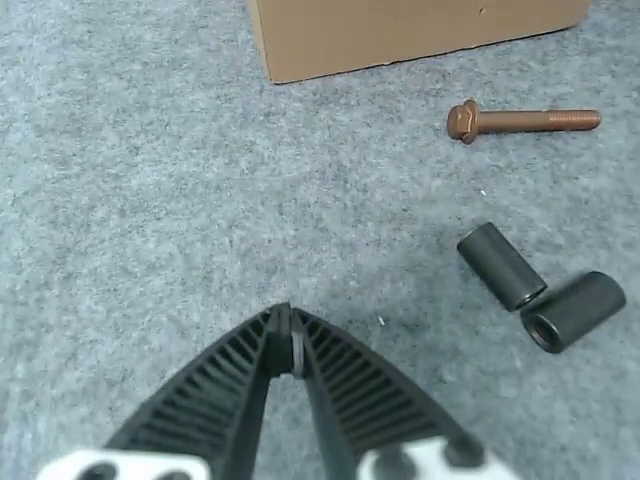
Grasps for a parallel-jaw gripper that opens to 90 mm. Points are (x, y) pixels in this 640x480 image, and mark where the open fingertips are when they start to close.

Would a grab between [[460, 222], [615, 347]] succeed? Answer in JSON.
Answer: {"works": true}

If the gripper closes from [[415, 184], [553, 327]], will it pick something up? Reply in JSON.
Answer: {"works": false, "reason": "finger_hits_object"}

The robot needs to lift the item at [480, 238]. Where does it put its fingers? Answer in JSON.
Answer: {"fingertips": [[481, 322], [560, 256]]}

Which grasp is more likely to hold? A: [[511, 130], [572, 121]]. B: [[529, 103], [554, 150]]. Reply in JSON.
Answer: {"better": "B", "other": "too_narrow"}

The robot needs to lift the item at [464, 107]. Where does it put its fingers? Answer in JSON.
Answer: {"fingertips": [[516, 105], [529, 149]]}

